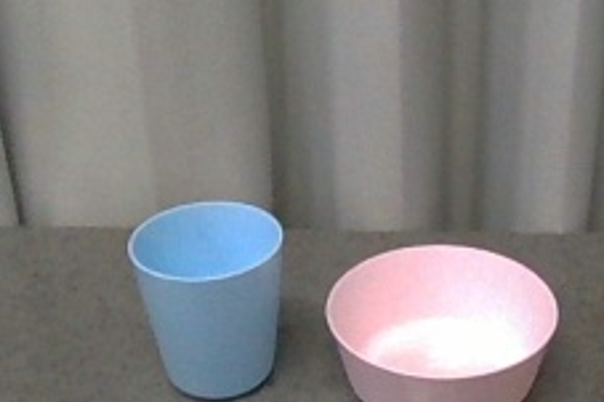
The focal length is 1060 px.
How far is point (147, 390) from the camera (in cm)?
56.3
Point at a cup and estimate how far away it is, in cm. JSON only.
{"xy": [224, 358], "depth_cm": 53.7}
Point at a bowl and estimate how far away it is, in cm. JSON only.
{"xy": [443, 328], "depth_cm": 60.2}
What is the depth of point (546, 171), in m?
0.705
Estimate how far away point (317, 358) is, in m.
0.587
